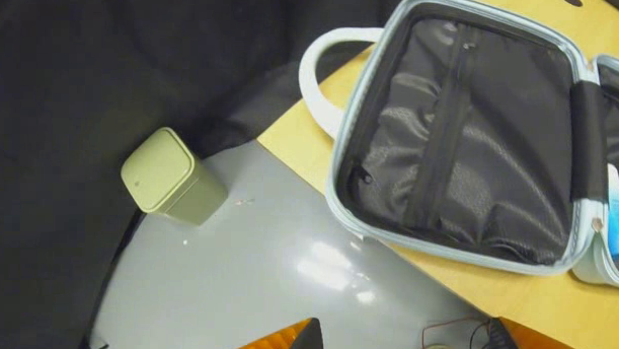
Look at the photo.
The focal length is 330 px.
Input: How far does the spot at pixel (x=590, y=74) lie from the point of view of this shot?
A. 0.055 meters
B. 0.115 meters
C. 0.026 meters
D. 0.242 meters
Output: D.
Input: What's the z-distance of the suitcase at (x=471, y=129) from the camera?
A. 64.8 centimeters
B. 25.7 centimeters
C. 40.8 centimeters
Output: B.
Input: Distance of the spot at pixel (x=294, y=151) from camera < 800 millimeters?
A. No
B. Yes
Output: B.
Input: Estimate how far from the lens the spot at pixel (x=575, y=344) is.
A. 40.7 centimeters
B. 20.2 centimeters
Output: B.
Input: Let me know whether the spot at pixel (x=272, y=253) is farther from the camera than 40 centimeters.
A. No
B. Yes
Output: B.
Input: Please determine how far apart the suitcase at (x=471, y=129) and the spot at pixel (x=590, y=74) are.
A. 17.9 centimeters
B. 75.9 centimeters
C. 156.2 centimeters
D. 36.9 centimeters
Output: A.
